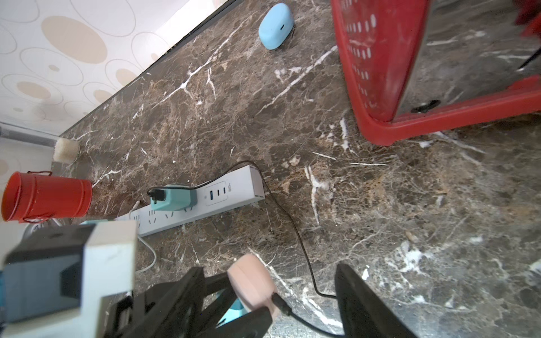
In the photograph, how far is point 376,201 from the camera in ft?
0.698

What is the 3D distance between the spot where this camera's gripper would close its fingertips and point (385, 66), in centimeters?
13.3

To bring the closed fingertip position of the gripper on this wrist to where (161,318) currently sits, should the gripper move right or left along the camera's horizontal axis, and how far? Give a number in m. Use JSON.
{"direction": "left", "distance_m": 0.037}

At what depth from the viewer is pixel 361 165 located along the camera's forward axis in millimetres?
225

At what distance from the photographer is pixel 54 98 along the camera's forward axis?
1.779ft

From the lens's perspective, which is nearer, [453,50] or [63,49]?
[453,50]

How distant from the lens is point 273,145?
280 mm

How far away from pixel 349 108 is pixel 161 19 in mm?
462

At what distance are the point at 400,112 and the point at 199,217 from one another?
0.935ft

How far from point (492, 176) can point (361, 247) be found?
13.5 cm

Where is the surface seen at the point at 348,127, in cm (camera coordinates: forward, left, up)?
(23.9, -9.9, 4.8)

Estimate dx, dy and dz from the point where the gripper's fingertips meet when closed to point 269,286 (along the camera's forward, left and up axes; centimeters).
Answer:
(5.6, 0.1, -3.7)

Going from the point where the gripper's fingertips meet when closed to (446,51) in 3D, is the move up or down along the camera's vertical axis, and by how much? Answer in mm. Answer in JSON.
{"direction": "up", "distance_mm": 110}

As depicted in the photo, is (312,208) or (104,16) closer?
(312,208)

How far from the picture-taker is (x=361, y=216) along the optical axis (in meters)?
0.216

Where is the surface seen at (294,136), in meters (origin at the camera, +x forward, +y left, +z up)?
(0.268, -0.035, 0.042)

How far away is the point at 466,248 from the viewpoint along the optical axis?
17.6 centimetres

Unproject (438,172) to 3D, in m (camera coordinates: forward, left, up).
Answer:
(0.193, -0.173, -0.004)

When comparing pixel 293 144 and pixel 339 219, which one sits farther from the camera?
pixel 293 144

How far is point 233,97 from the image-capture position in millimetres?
329

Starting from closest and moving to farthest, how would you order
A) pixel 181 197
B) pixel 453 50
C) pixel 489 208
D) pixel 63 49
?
pixel 453 50 → pixel 489 208 → pixel 181 197 → pixel 63 49

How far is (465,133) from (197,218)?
1.135ft

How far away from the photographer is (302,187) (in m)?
0.251

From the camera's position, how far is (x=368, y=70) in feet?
0.461

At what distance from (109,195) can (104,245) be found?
45.8 centimetres

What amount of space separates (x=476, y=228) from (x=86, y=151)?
0.794m

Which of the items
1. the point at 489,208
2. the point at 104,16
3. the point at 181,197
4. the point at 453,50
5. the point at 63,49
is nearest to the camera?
the point at 453,50
